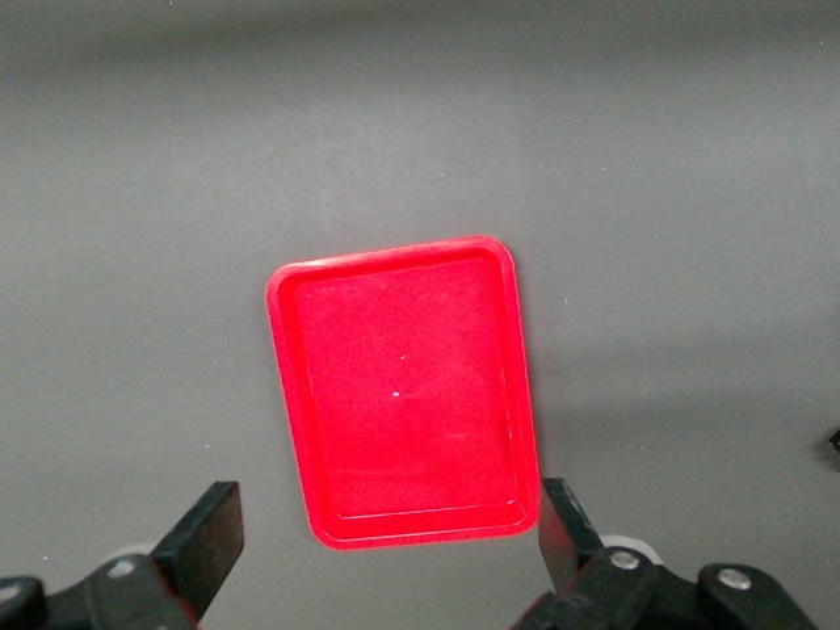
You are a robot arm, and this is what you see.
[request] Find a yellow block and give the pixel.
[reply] not in frame
